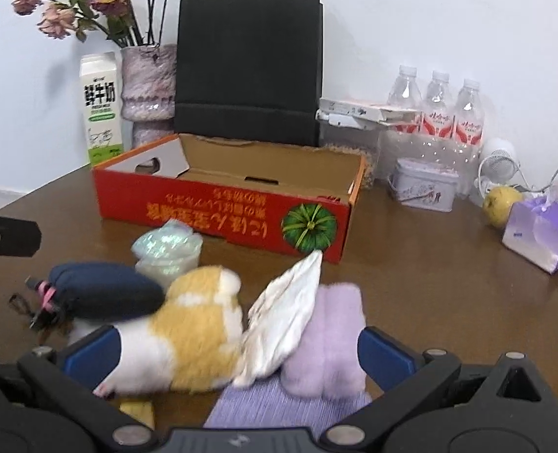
In the comparison between the spot at (x=464, y=204) and the spot at (x=275, y=198), the closer to the camera is the spot at (x=275, y=198).
The estimated distance from the spot at (x=5, y=90) to the spot at (x=306, y=104) is 0.909 m.
The distance from the camera to the spot at (x=294, y=406) is 0.214 m.
The spot at (x=306, y=104) has a depth from the camera of 0.563 m.
Measured point to point, the spot at (x=52, y=12) and the spot at (x=275, y=198) are 0.523 m apart.
Between the spot at (x=5, y=90) and the spot at (x=159, y=188), the lens is nearest to the spot at (x=159, y=188).
The spot at (x=52, y=12) has a depth from the camera of 0.459 m.
